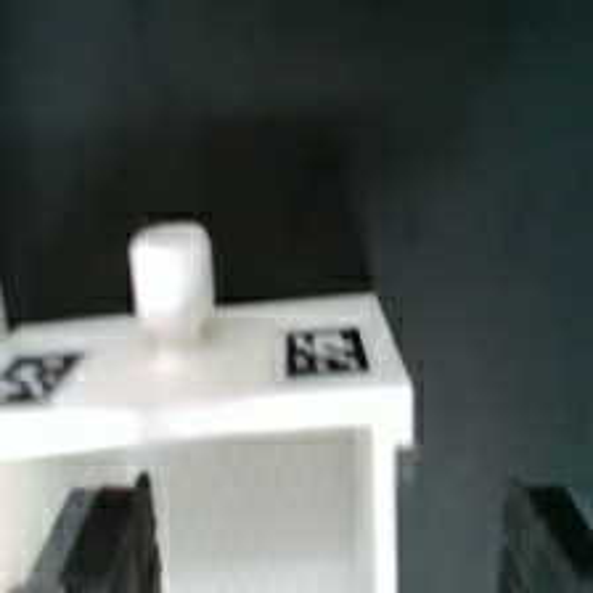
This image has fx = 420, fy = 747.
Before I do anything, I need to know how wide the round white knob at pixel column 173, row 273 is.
0.019 meters
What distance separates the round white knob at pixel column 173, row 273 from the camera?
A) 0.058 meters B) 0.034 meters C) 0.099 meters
C) 0.099 meters
